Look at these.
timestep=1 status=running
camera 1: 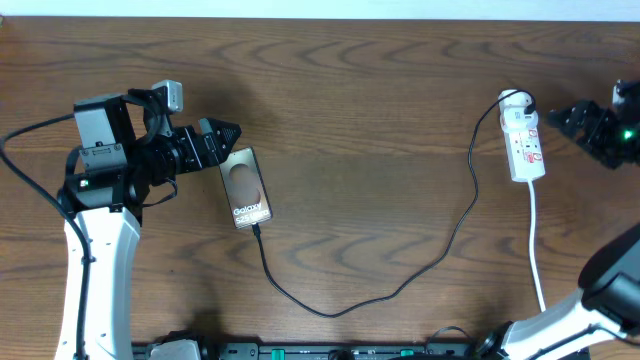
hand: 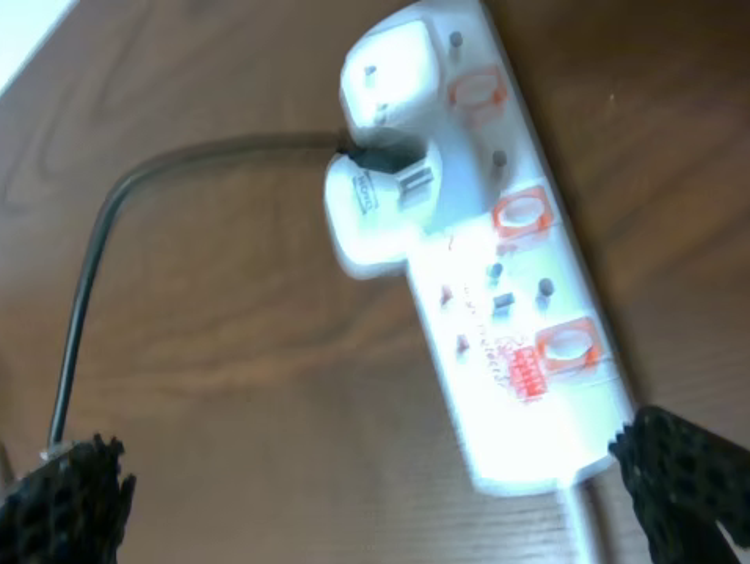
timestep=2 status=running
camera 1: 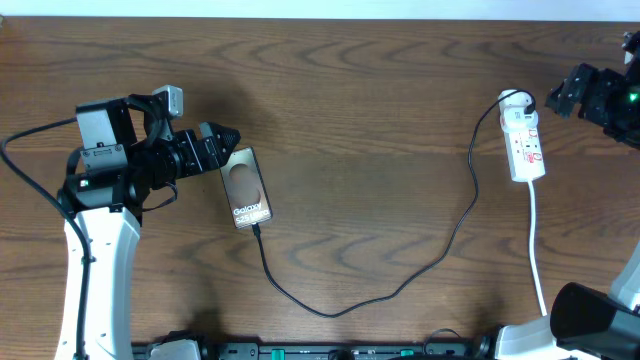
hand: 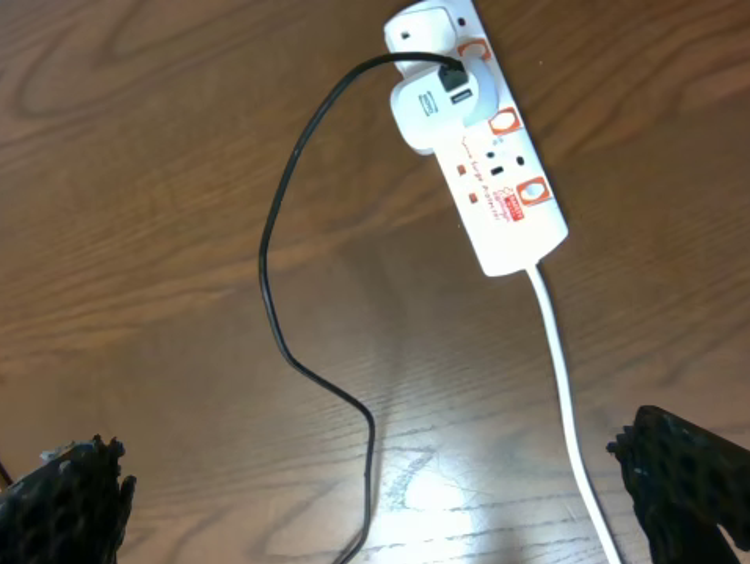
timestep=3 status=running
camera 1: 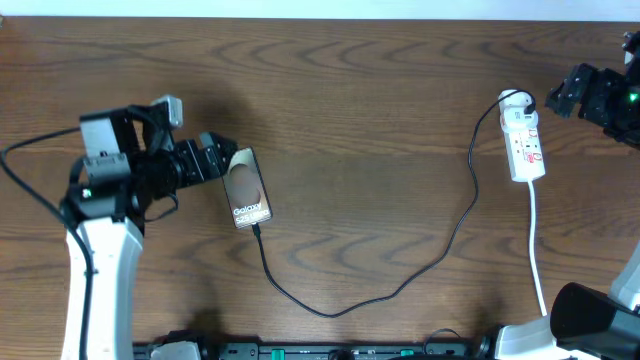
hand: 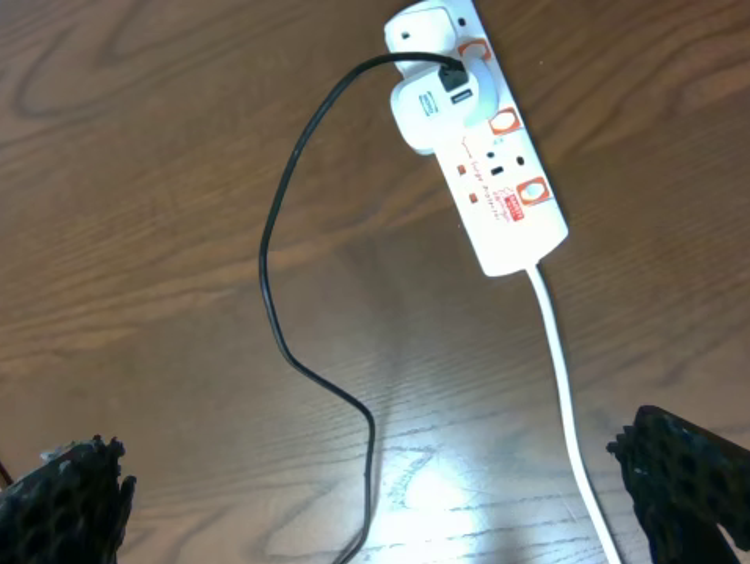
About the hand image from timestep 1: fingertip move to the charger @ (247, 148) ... left: 2.7 inches, up: 0.5 inches and forward: 10.0 inches
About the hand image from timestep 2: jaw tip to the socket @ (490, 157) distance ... 12.3 inches
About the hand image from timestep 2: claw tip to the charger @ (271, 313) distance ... 13.2 inches
